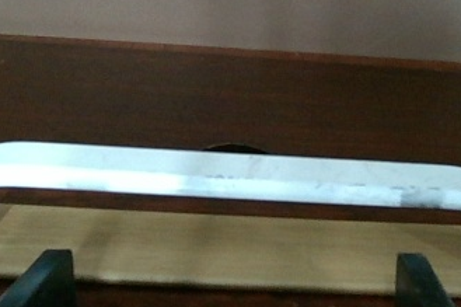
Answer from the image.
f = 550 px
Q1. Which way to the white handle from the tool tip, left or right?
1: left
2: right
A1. 1

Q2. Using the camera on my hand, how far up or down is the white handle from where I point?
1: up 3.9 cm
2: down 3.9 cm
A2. 1

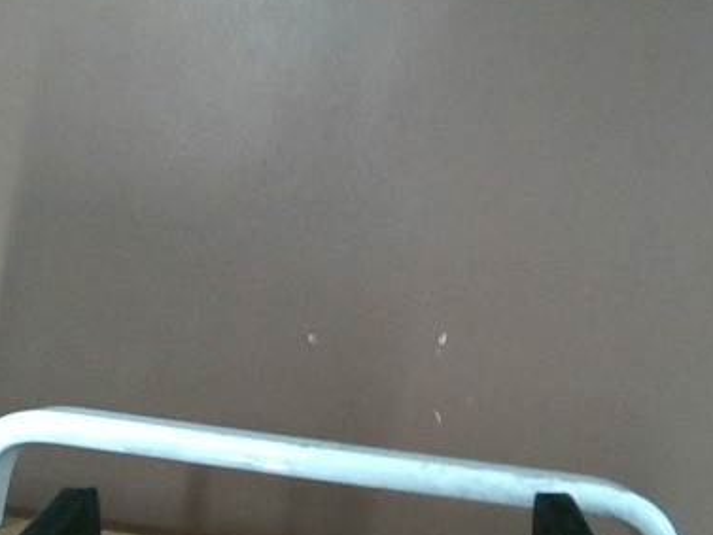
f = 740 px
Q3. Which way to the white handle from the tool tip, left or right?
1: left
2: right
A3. 1

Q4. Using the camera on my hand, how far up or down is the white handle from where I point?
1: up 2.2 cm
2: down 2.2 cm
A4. 1

